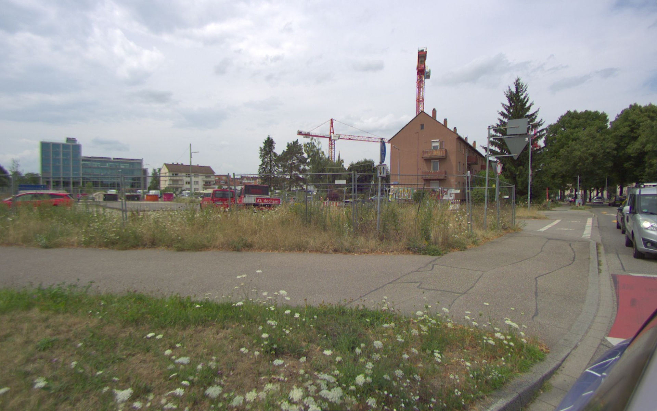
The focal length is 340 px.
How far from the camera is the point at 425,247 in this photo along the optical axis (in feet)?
27.4

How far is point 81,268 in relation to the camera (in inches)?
259

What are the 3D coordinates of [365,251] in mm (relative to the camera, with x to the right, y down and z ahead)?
(1022, 1172, 8284)

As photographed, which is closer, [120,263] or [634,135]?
[120,263]

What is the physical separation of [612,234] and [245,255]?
14517 millimetres

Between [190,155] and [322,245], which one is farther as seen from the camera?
[190,155]

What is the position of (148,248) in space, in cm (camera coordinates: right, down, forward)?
(-448, 115, 866)

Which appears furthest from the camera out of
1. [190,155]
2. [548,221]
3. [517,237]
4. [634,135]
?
[634,135]

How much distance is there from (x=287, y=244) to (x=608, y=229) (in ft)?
53.6

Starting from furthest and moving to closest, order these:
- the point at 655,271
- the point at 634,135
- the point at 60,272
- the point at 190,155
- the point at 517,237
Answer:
the point at 634,135 > the point at 190,155 > the point at 517,237 > the point at 655,271 > the point at 60,272

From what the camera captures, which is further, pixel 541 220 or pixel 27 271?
pixel 541 220

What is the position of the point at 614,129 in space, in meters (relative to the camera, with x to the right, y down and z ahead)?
(52.96, -12.64, 62.06)

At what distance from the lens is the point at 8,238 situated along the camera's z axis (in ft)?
31.0

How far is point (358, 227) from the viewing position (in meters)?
9.31

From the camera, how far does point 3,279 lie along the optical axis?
579 cm

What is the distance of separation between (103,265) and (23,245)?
169 inches

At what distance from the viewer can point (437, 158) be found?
4702 centimetres

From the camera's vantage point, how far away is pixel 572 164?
55.6 m

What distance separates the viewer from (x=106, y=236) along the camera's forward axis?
28.9 ft

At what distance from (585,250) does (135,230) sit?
11838mm

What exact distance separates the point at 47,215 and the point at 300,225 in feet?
26.4

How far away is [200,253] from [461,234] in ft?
22.6

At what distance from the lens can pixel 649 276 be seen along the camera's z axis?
20.7 ft
